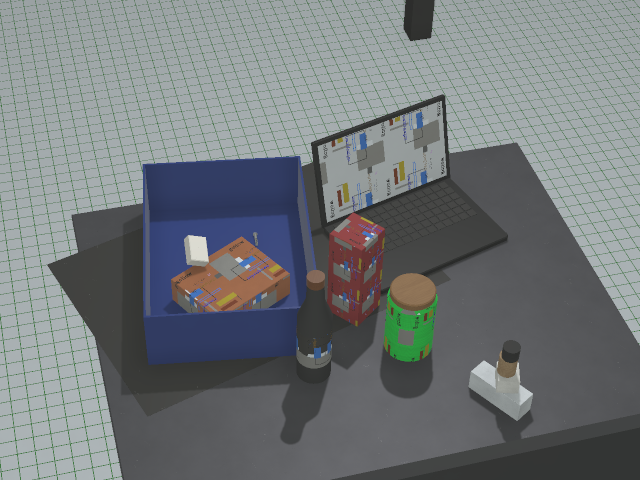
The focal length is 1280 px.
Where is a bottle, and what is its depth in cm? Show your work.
Pixel: (314, 332)
Edges: (297, 326), (332, 327)
Apparent span = √((332 - 297)² + (327 - 326)²) = 35 px
Physical span ≈ 5.8 cm
Depth = focal length · physical span / apparent span = 1280 · 5.8 / 35 = 212.1 cm
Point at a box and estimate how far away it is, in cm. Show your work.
Pixel: (355, 268)
Edges: (328, 268), (381, 271)
Apparent span = √((381 - 328)² + (271 - 268)²) = 53 px
Physical span ≈ 9.7 cm
Depth = focal length · physical span / apparent span = 1280 · 9.7 / 53 = 234.3 cm
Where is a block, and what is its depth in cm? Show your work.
Pixel: (500, 400)
Edges: (472, 371), (528, 409)
Apparent span = √((528 - 472)² + (409 - 371)²) = 68 px
Physical span ≈ 11.3 cm
Depth = focal length · physical span / apparent span = 1280 · 11.3 / 68 = 212.7 cm
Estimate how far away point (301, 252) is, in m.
2.423
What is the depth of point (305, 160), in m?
3.911
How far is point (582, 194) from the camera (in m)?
3.822
